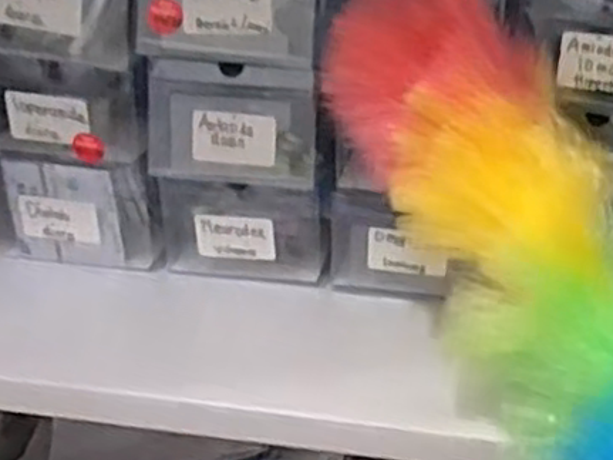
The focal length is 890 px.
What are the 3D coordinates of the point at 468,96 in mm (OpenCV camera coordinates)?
(80, -65, 430)

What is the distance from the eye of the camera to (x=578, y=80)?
0.469 metres

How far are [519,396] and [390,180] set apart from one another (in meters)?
0.130

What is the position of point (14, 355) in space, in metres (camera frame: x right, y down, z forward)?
(-0.170, 0.075, 0.579)

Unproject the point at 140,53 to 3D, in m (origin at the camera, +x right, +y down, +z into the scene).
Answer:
(-0.090, -0.099, 0.531)

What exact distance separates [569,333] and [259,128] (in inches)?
8.77

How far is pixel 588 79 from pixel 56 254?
0.351 m

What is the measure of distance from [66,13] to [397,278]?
243mm

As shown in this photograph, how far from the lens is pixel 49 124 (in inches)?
22.35

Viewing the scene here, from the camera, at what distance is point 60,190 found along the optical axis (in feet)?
1.928

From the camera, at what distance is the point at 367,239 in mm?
554

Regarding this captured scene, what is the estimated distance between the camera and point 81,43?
0.545 metres

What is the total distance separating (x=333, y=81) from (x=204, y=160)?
10.0 cm

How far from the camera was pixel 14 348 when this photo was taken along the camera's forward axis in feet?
1.907

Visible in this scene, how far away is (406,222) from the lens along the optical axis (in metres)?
0.464

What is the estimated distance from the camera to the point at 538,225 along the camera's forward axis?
1.353 feet

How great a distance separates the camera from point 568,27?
18.34 inches

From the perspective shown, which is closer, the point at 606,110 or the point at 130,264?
the point at 606,110

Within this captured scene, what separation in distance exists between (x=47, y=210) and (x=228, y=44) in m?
0.166
